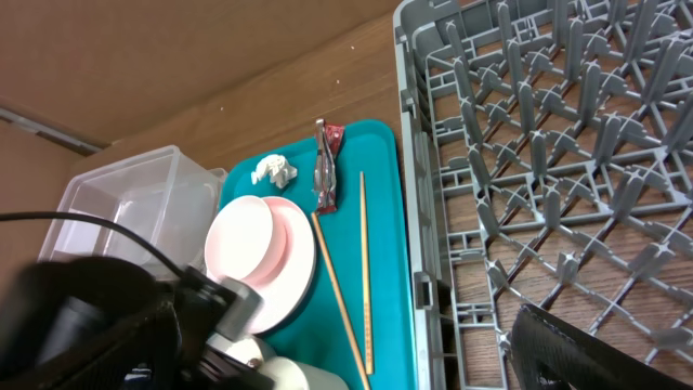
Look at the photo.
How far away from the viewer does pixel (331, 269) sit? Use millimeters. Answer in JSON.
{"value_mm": 435}

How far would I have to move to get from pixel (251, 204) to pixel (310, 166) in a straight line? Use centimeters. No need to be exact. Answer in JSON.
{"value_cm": 10}

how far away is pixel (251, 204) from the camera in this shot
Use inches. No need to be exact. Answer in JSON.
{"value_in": 19}

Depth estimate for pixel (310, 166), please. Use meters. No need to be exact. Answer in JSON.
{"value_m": 0.52}

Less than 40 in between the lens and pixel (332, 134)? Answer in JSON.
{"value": true}

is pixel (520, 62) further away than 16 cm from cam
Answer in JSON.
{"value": true}

